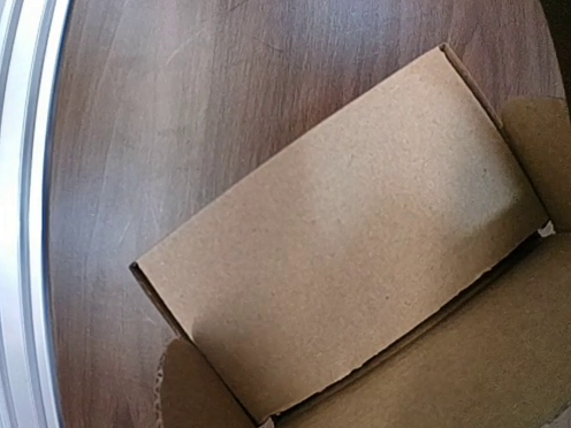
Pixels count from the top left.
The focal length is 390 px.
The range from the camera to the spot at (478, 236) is 12cm.
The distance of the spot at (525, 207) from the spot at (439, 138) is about 4cm.
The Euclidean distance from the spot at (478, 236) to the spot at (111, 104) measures 19cm.
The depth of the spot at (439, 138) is 12cm.
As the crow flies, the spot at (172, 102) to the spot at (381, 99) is 12cm.
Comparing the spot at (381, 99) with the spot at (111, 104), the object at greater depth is the spot at (111, 104).
